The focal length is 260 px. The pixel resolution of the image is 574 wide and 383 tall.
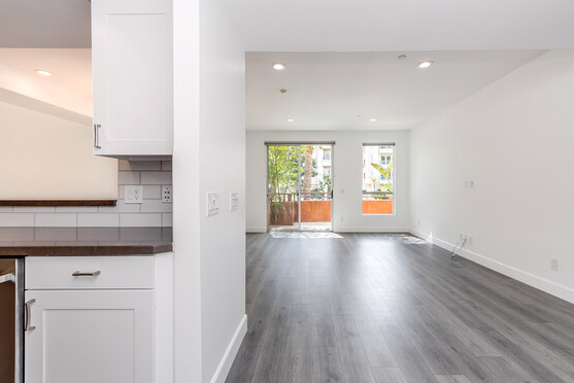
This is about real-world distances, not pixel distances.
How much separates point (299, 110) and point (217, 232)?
381 cm

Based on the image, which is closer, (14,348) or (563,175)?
(14,348)

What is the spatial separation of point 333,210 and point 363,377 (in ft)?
17.0

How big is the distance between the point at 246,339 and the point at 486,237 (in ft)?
11.6

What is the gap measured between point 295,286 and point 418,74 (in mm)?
3046

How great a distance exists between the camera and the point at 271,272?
3.63 m

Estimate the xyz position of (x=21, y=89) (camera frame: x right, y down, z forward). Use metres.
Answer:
(-2.31, -0.90, 2.42)

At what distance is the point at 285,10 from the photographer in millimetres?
1648

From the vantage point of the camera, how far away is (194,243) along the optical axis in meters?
1.30

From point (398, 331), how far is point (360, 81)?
9.74 feet

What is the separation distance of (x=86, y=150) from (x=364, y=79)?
310 cm

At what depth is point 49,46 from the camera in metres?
2.28

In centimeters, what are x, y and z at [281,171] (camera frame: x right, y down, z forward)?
(-11, -54, 688)

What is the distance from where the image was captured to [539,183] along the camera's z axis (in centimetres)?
274

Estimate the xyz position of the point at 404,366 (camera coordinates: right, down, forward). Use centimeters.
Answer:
(77, 113, 168)

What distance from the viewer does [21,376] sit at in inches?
51.0

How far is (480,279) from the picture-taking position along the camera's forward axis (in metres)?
3.12

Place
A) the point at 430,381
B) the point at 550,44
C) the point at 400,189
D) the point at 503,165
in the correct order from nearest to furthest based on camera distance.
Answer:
the point at 430,381 → the point at 550,44 → the point at 503,165 → the point at 400,189

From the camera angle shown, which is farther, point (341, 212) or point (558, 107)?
point (341, 212)

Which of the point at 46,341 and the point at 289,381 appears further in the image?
the point at 289,381

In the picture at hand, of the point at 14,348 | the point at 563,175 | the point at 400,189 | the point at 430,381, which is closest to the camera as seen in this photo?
the point at 14,348

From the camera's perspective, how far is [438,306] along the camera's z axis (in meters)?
2.46

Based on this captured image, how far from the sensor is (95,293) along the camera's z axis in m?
1.29
